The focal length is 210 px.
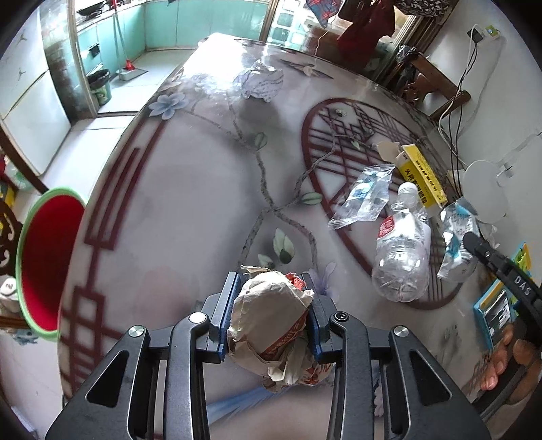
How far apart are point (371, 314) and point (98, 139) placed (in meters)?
1.631

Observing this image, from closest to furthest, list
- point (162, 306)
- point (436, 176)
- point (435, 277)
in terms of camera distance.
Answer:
point (162, 306), point (435, 277), point (436, 176)

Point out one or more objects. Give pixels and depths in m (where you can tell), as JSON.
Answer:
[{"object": "round patterned table", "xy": [190, 189], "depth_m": 0.194}, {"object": "clear plastic bottle", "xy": [402, 250]}, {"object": "crumpled paper ball", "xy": [262, 83], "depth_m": 0.245}, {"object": "crumpled paper wrapper", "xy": [271, 325], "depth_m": 0.080}, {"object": "snack wrapper", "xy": [455, 237]}, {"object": "clear empty packet", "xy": [364, 196]}]

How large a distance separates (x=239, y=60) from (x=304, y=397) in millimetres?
544

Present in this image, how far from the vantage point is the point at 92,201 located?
162 mm

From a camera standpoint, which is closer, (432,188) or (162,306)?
(162,306)

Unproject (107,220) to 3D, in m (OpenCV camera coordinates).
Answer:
(-0.157, -0.002, 0.160)

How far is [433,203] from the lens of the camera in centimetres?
24.4

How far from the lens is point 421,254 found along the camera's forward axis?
0.517 feet

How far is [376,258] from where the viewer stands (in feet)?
0.587

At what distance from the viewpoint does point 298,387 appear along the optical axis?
14.2 cm

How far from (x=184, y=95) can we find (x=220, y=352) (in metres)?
0.319

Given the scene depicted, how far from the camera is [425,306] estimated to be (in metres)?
0.205

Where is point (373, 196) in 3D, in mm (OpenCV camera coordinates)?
(111, -28, 197)

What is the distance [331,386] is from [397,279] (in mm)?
121

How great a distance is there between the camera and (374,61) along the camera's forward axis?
769 millimetres

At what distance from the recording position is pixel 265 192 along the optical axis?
0.213 meters

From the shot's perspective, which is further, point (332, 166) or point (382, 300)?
point (332, 166)
